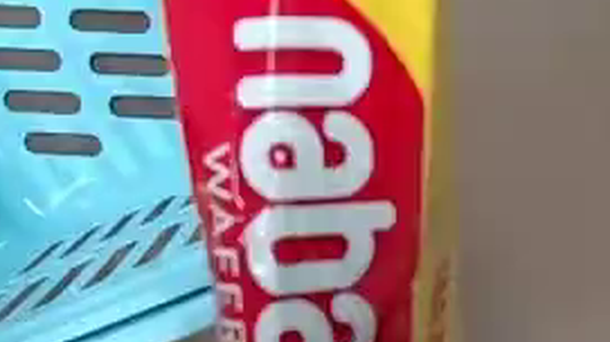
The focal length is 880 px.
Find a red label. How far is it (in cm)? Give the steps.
Location: (302, 113)
Endpoints: (216, 291), (418, 256)
Size in the image = sqrt((418 - 216)^2 + (291 - 256)^2) = 205 px
Actual size ≈ 2.1 cm
Depth = focal length * actual size / size in the image = 880 * 2.1 / 205 = 9.0 cm
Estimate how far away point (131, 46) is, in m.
0.41
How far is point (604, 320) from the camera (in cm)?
44.5
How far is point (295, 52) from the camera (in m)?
0.08
